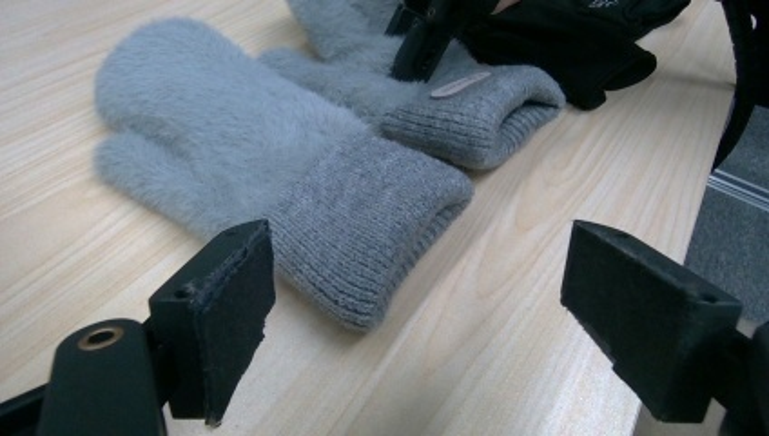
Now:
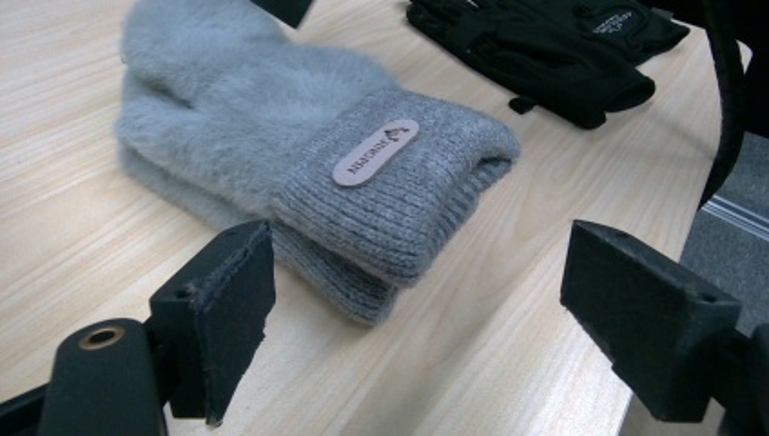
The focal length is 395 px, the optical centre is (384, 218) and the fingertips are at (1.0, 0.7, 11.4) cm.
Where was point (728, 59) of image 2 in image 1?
[742, 25]
